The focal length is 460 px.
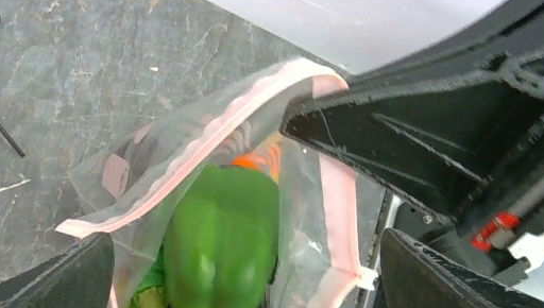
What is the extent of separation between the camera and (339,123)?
183mm

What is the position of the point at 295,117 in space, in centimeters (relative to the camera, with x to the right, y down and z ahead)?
(0.9, -1.4, 18.6)

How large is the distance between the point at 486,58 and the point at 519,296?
0.305 ft

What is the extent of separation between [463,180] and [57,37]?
51.5 cm

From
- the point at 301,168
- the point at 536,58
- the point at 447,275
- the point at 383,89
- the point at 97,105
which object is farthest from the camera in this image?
the point at 97,105

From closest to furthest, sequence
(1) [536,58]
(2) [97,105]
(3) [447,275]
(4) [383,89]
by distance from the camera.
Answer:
(3) [447,275], (1) [536,58], (4) [383,89], (2) [97,105]

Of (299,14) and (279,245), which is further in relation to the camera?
(299,14)

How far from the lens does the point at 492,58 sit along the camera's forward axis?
158 mm

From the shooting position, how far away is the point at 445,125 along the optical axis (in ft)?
0.58

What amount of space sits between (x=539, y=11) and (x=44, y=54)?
0.52 meters

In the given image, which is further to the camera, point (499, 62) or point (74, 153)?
point (74, 153)

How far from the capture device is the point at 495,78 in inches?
6.08

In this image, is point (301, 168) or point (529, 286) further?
point (529, 286)

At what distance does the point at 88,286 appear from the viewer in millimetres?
120

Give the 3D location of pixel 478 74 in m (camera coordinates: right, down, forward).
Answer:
(0.068, -0.026, 0.156)

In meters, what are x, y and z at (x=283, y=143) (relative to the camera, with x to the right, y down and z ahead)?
(0.005, -0.004, 0.219)

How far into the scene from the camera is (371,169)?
0.19m

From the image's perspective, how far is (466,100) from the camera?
0.17 m

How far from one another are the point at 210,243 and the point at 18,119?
1.212ft

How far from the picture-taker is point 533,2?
163mm

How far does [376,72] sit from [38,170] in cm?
39.9

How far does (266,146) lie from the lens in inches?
9.16

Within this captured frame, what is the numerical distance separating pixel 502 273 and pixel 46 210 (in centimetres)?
42.7
